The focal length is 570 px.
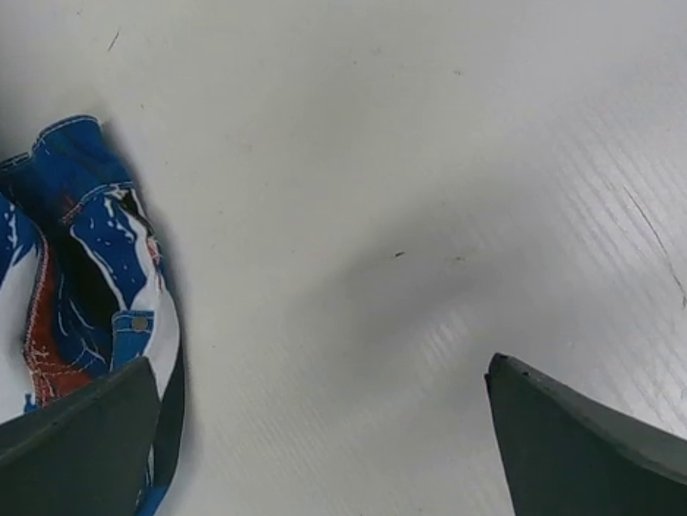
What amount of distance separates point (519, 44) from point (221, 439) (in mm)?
213

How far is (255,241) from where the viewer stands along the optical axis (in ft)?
0.843

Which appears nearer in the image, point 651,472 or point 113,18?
point 651,472

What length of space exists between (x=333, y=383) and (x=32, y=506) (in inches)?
6.77

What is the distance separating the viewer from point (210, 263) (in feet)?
0.867

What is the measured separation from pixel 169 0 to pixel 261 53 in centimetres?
5.7

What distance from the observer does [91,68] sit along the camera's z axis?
285 millimetres

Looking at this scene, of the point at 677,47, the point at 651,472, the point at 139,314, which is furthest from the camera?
the point at 139,314

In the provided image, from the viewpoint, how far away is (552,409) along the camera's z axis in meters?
0.105

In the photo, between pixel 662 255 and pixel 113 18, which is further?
pixel 113 18

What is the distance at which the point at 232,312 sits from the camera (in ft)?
0.861

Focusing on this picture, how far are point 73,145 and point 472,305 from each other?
0.613ft

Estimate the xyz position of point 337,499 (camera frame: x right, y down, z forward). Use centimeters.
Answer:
(-0.3, 10.9, 25.0)

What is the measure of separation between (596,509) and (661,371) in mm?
142

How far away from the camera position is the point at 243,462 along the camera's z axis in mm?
265

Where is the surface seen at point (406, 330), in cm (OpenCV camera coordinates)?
(2.6, 3.0, 23.7)

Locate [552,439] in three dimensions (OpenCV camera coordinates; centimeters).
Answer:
(3.9, 3.4, 10.5)

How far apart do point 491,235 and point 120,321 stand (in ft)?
0.522

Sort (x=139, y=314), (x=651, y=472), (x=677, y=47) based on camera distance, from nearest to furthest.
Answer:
(x=651, y=472) < (x=677, y=47) < (x=139, y=314)

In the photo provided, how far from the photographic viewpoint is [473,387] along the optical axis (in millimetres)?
229

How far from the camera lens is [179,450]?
0.276m

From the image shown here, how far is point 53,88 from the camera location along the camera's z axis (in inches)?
11.52
